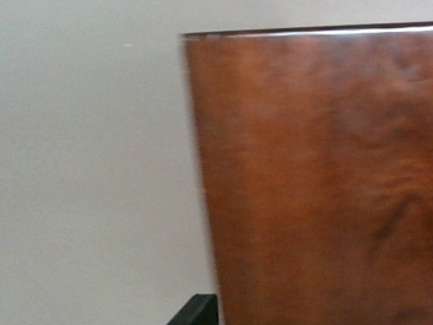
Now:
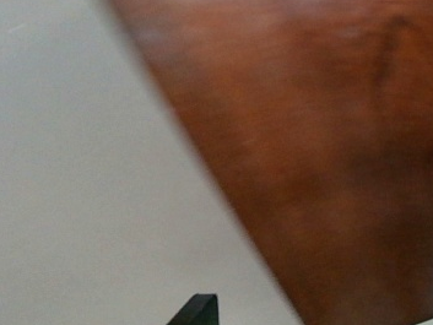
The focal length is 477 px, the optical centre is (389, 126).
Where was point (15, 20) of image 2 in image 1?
[127, 37]
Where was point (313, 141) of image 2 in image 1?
[306, 261]
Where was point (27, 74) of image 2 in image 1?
[116, 80]
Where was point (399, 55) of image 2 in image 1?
[404, 223]
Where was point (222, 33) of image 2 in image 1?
[268, 150]
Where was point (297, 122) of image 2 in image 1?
[299, 241]
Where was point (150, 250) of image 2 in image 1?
[146, 261]
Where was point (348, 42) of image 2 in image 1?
[366, 196]
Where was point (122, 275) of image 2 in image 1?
[113, 271]
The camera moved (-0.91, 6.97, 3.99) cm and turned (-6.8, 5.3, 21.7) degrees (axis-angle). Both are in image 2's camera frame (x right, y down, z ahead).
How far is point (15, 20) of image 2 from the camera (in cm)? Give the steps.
Match in image 1: (127, 37)
Lens distortion: too large to triangulate
Estimated depth ≈ 47.1 cm
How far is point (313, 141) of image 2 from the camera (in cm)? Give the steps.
Match in image 1: (306, 261)
Lens distortion: small
Corrected for the turn = (306, 261) rotated by (6.8, -5.3, -21.7) degrees = (309, 233)
Shift in y = 233 - 141 = 92 px
Pixels from centre = 233 - 126 = 107 px
Depth = (focal length × move down - pixels from centre × move ahead) / shift = (477 × 6.97 - 107 × 3.99) / 92 = (3324.69 - 426.93) / 92 = 2897.76 / 92 = 31.5 cm
